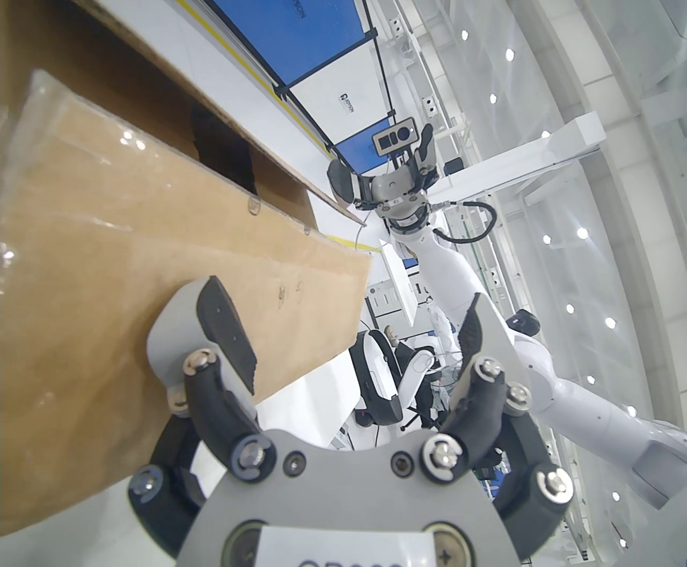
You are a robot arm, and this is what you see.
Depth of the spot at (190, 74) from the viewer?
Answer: 141.7 cm
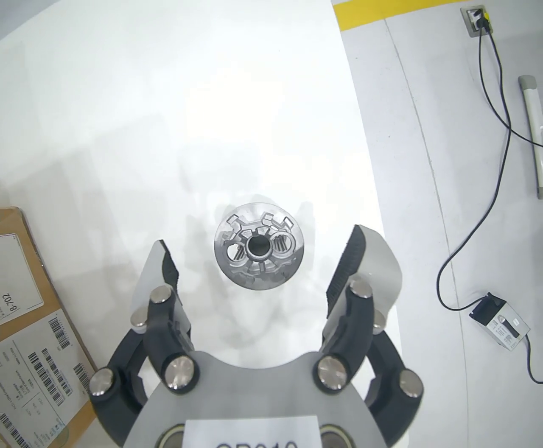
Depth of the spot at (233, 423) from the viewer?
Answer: 5.4 cm
